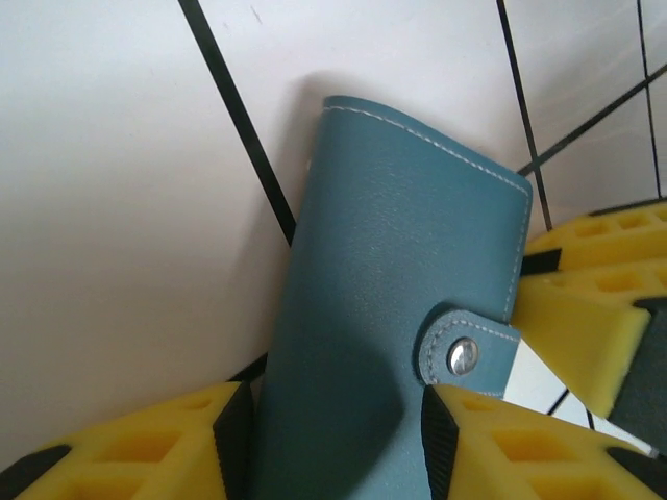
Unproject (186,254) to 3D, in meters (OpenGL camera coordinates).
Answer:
(-0.030, 0.000, -0.085)

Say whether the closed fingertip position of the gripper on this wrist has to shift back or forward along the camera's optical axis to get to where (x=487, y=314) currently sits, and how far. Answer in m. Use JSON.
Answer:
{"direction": "forward", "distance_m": 0.017}

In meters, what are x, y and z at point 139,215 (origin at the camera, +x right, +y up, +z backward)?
(-0.037, 0.007, -0.079)

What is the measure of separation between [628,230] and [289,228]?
109mm

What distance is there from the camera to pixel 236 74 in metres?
0.087

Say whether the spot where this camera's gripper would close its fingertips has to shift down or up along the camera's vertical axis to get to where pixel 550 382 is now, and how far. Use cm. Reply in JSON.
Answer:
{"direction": "down", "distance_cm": 2.0}

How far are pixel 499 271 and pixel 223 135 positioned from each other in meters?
0.080

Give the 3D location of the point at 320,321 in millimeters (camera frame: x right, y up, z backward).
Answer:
(-2, -14, -85)

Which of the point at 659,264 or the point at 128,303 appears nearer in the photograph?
the point at 128,303

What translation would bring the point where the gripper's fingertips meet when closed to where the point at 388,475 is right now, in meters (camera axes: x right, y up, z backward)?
(0.012, -0.019, -0.004)

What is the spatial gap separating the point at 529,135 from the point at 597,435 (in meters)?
0.111

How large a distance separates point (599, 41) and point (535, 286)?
0.389ft

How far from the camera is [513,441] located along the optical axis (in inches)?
2.75

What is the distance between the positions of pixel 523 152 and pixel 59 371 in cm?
14.8

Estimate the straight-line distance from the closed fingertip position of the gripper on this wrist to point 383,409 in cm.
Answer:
1.1

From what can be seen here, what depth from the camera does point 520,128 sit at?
14.3cm

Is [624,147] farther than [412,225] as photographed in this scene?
Yes

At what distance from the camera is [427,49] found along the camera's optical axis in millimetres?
116

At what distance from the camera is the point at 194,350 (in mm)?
87

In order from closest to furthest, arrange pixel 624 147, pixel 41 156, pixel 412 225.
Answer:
pixel 41 156
pixel 412 225
pixel 624 147

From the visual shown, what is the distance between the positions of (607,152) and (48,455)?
21.5 centimetres

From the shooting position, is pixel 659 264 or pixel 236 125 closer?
pixel 236 125

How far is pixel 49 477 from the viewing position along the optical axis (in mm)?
56

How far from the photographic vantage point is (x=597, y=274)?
4.51 inches

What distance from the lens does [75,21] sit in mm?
71

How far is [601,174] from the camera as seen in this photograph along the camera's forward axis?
178 mm

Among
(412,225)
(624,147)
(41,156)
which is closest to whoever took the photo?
(41,156)
